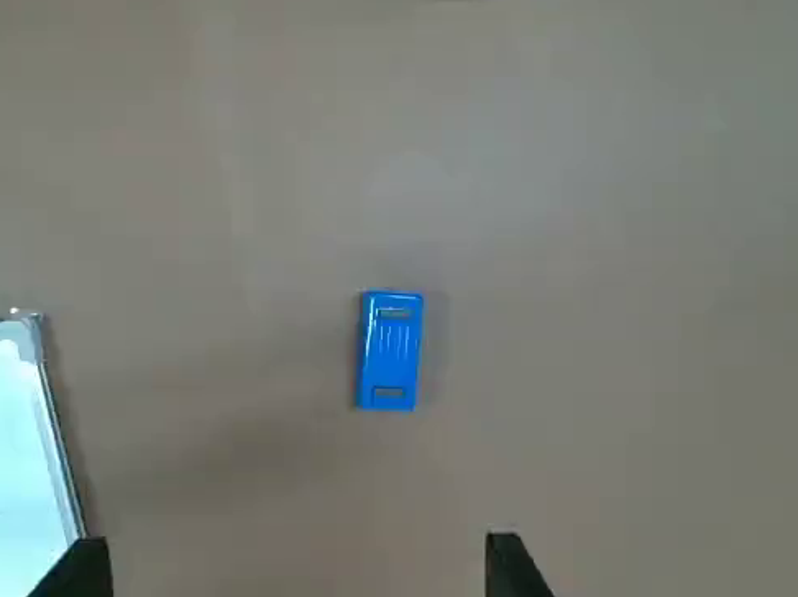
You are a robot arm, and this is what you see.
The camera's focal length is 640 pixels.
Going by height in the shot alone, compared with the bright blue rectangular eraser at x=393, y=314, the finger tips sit lower.
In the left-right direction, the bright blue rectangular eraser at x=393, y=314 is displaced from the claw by 5.5 cm to the right.
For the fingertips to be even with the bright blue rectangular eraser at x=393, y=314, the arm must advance 41.2 cm.
